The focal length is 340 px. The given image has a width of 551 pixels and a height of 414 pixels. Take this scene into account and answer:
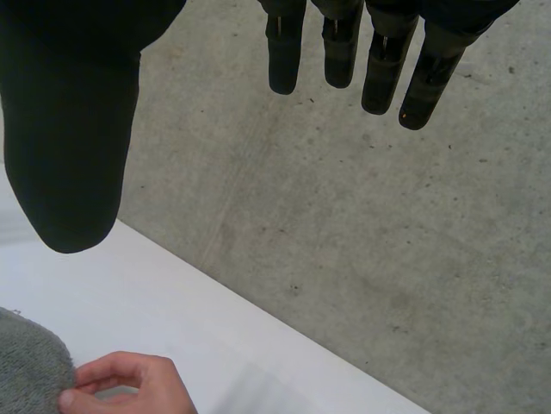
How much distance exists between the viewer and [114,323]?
508mm

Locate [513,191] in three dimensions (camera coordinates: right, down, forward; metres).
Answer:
(0.400, -0.022, 0.558)

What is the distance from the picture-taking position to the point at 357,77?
0.629 meters

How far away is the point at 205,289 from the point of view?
689 mm

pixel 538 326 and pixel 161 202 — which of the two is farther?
pixel 161 202

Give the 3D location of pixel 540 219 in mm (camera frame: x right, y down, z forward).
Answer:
(437, 25, 548)

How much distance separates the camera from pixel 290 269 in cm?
68.8

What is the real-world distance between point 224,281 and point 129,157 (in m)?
0.368

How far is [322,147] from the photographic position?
65.7 centimetres

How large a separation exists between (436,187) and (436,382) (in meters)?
0.354

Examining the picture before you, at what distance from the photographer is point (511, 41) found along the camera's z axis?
55.0 cm

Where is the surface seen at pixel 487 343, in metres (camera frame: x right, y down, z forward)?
(0.373, 0.242, 0.582)

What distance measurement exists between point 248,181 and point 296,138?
13.3cm

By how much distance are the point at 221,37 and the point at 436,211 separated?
55.0cm

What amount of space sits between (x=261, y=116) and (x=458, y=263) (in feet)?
1.511

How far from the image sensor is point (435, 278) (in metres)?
0.604

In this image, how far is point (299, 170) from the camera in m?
0.673

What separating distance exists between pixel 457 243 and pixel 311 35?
47.1 cm

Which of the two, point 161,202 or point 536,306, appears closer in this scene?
point 536,306

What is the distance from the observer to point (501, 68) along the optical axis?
0.556 meters
